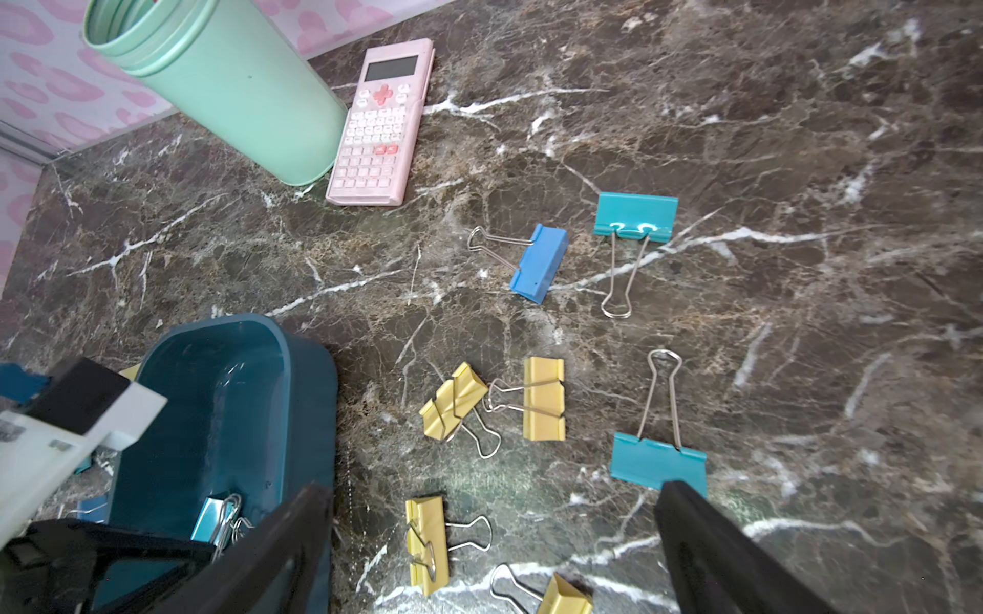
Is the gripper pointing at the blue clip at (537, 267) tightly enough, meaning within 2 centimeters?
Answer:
no
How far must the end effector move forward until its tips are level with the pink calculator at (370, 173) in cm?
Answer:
27.3 centimeters
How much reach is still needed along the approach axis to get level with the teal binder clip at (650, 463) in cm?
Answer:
8.3 centimeters
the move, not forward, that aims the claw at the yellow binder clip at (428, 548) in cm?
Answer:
left 4.1 centimeters; down 14.6 centimeters
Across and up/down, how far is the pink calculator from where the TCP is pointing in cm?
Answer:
left 11.2 centimeters; up 5.0 centimeters
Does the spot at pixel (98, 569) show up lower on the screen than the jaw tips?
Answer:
yes
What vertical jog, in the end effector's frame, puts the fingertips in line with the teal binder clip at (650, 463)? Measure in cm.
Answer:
down 8.0 centimeters
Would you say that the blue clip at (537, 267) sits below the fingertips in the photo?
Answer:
no
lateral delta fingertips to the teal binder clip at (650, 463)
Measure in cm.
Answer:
right 9.5 centimeters
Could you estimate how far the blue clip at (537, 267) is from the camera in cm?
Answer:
24.9 centimeters
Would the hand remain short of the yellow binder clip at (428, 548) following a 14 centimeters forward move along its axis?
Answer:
no
